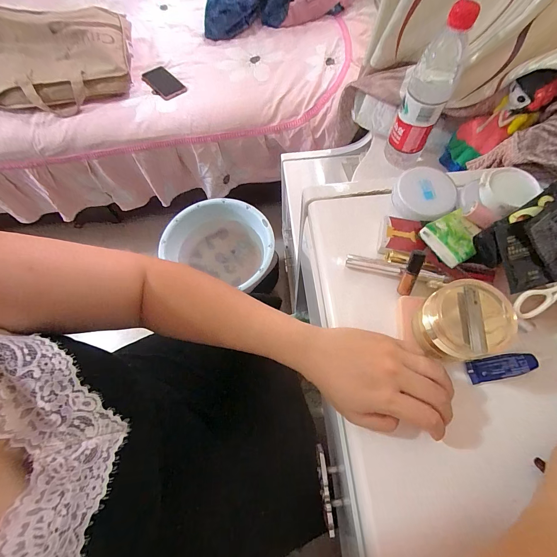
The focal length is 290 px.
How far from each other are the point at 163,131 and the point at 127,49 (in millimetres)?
250

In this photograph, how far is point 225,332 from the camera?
313mm

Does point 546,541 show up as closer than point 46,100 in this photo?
Yes

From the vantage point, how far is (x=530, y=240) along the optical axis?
11.46 inches

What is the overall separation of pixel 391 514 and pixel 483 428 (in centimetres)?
12.1

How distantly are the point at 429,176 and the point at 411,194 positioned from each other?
0.095 ft

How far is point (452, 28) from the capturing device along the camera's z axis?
0.353 meters

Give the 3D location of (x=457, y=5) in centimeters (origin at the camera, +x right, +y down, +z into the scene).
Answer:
(21.1, -32.1, 34.2)

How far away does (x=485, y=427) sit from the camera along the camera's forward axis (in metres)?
0.282

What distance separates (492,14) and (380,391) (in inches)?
21.64

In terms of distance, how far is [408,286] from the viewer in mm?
324

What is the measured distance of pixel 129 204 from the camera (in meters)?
1.011

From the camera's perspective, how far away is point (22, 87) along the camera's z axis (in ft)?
2.539

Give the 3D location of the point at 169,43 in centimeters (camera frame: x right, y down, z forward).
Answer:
(-35.7, -77.2, 95.5)

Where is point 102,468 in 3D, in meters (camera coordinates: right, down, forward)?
(-0.138, 0.149, 0.227)

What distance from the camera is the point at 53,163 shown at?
83.8 cm

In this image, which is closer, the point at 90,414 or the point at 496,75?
the point at 90,414

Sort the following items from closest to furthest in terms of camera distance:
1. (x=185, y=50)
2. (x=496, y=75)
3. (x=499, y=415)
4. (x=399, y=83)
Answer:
1. (x=499, y=415)
2. (x=496, y=75)
3. (x=399, y=83)
4. (x=185, y=50)

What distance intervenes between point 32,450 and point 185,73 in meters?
1.001

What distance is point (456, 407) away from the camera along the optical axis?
0.290 meters

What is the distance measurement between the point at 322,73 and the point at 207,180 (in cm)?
46.6

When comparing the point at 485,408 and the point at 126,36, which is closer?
the point at 485,408

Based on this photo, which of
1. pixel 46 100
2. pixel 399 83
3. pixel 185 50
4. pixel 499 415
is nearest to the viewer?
pixel 499 415
